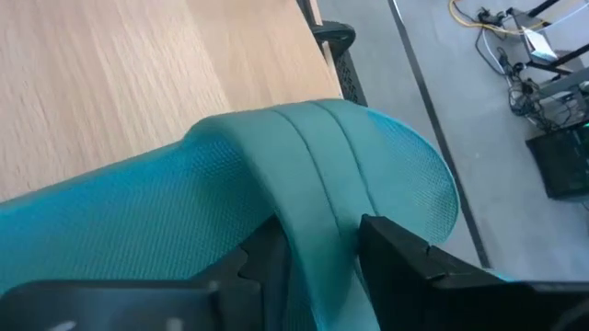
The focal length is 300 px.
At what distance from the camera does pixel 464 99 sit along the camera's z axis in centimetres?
206.6

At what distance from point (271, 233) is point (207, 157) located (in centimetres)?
4.3

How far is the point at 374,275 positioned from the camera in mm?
86

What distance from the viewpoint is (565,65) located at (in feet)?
8.114

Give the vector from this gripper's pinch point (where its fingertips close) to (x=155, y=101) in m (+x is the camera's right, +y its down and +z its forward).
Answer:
(-0.085, -0.053, 0.049)

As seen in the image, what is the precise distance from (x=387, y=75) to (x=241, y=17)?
5.843 feet

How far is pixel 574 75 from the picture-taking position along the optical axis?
7.398ft

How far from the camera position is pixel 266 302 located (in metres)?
0.061

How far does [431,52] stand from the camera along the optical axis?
2.069 metres

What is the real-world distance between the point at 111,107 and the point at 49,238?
7.5 centimetres

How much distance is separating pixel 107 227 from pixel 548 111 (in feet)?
10.147

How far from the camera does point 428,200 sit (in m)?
0.133

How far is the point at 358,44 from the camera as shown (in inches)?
70.72

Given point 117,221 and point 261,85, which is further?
point 261,85

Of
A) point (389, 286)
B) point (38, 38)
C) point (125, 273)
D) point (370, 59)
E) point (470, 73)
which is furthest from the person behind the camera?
point (470, 73)

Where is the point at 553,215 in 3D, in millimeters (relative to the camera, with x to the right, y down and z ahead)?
(1803, 345, 2071)

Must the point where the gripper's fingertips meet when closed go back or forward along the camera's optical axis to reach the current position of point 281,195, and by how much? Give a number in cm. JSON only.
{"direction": "back", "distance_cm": 2.2}

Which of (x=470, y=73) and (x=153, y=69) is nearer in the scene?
(x=153, y=69)

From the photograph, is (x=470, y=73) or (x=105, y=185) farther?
(x=470, y=73)

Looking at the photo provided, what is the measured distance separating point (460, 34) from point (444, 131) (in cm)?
97.5

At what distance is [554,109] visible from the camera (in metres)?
2.338

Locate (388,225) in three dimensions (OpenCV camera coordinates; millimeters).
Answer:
(27, 17, 88)

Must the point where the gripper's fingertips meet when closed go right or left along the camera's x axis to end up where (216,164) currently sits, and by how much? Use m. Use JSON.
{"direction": "left", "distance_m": 0.040}

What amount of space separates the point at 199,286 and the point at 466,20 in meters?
2.990

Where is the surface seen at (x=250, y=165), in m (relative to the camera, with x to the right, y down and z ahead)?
(-0.014, 0.000, 0.088)

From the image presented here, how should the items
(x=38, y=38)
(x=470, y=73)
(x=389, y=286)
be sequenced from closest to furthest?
(x=389, y=286), (x=38, y=38), (x=470, y=73)

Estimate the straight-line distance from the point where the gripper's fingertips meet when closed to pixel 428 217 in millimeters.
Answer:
51
